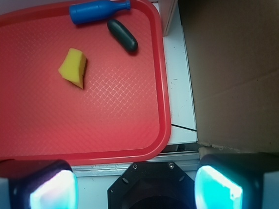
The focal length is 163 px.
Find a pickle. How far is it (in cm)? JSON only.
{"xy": [122, 35], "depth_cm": 29.9}
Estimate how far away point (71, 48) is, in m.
0.32
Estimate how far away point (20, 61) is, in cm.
32.4
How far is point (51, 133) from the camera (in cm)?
31.3
